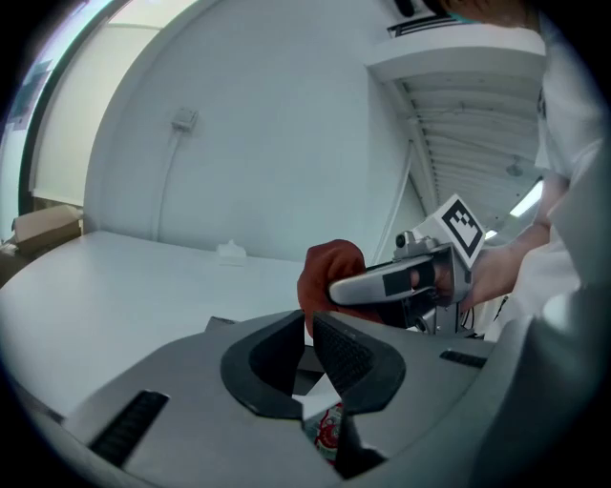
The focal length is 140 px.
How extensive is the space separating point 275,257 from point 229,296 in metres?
0.45

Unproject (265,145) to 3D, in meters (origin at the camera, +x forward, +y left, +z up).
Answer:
(0.566, 0.188, 0.442)

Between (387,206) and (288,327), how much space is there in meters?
1.80

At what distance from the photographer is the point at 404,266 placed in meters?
0.12

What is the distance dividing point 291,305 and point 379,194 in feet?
4.52

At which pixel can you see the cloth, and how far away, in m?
[329,272], 0.145 m

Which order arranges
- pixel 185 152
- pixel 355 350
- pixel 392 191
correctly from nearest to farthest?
pixel 355 350 → pixel 185 152 → pixel 392 191

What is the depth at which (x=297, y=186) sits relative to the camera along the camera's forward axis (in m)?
0.73

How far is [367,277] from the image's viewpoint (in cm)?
12.4

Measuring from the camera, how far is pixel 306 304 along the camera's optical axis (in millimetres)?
142

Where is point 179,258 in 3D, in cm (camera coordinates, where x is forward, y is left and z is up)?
(39.7, 43.7, -5.5)

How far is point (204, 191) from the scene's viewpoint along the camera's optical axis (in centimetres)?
49.4

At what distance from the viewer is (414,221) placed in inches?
118.30

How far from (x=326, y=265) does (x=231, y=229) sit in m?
0.59

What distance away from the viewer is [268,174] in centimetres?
62.4

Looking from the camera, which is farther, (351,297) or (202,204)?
(202,204)

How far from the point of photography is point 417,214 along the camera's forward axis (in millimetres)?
3018
